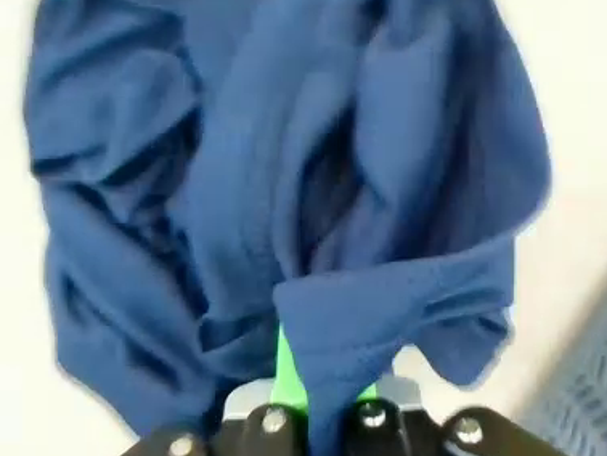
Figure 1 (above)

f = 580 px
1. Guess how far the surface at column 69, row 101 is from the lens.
22.4 cm
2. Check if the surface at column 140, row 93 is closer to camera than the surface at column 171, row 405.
yes
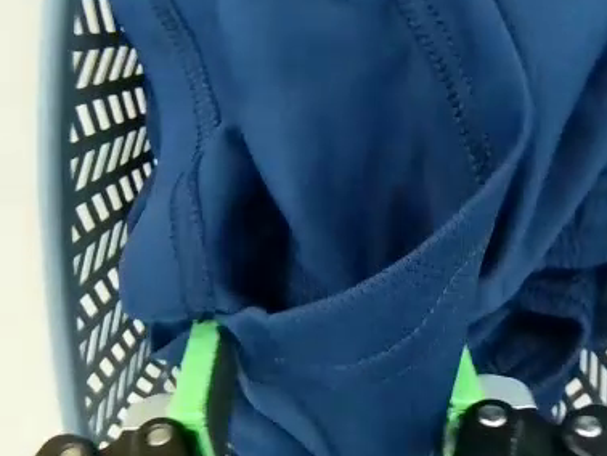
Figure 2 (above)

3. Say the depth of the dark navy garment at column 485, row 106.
12.7 cm
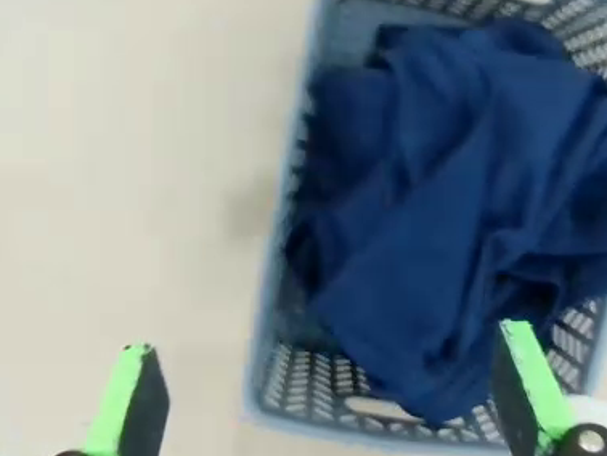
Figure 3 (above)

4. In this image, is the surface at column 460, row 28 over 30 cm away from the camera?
yes
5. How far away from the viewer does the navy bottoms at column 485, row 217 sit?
30.6 cm
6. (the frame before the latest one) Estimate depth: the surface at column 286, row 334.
11.7 cm
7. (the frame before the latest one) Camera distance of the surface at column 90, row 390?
21.2 cm
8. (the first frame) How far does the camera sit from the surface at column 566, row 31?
25.1 cm
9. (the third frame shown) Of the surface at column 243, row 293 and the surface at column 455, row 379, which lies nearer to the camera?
the surface at column 455, row 379
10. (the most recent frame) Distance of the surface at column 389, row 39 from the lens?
42.7 cm
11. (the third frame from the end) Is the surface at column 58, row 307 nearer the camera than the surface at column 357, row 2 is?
no
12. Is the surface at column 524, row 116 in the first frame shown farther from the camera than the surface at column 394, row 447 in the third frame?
no
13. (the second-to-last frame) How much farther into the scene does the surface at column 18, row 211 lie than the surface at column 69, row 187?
13.8 cm
